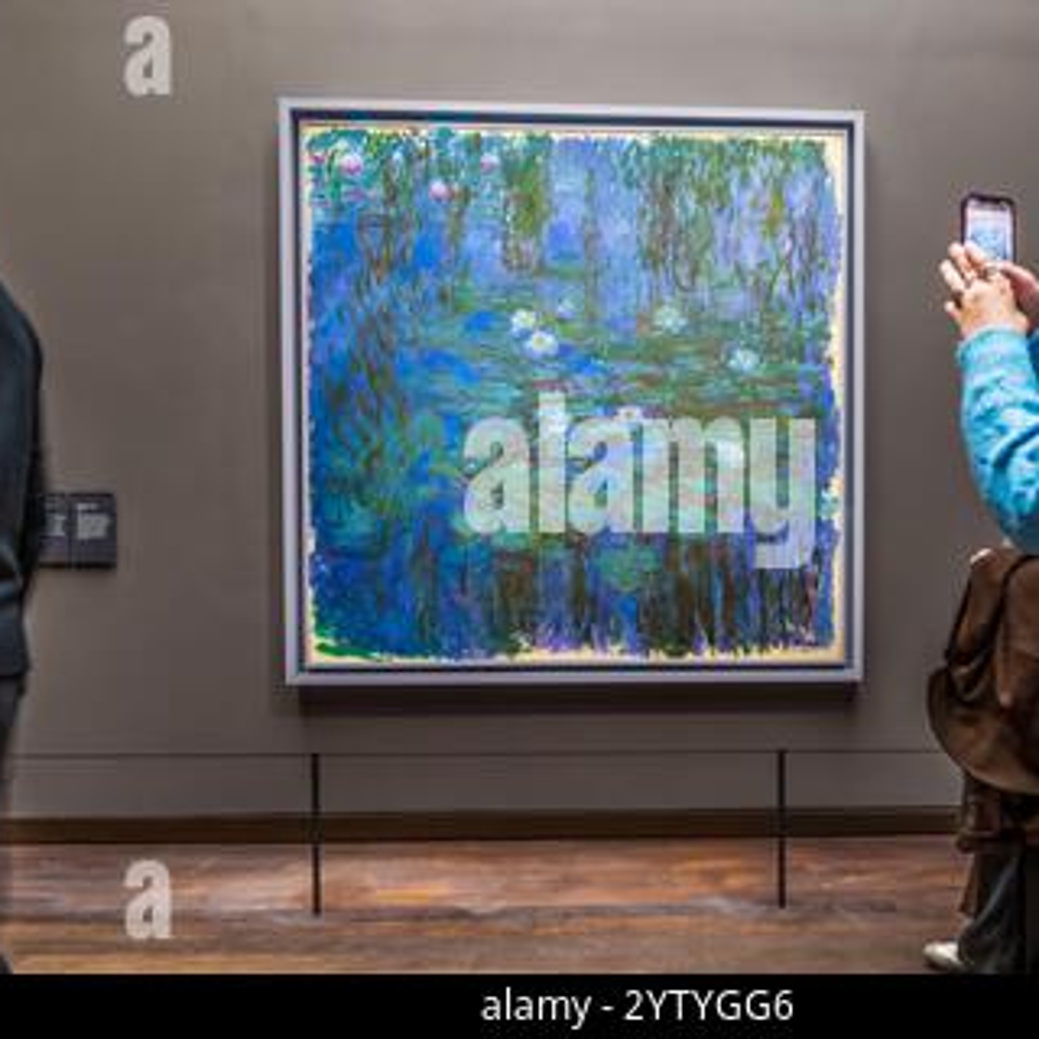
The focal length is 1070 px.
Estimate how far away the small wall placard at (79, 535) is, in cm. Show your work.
Endpoints: (78, 491), (78, 569)
Actual span ≈ 27.6 cm
Apparent span = 569 − 491 = 78 px
Distance from the camera = focal length × actual span ÷ apparent span = 1070 × 27.6 ÷ 78 = 378.6 cm
